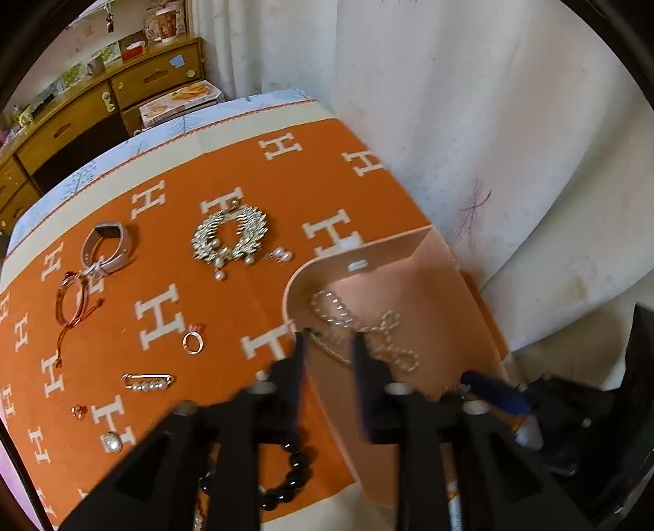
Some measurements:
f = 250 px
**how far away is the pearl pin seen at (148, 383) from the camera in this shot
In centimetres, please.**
About 14.8 centimetres.

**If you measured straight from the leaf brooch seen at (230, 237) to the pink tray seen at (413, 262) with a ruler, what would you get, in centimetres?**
Looks like 16.8 centimetres.

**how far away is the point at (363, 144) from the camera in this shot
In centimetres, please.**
That's 30.7 centimetres.

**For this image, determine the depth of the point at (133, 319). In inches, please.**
Maybe 6.7 inches.

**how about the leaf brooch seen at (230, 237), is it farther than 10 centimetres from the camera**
yes

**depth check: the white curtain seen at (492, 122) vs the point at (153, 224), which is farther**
That would be the point at (153, 224).

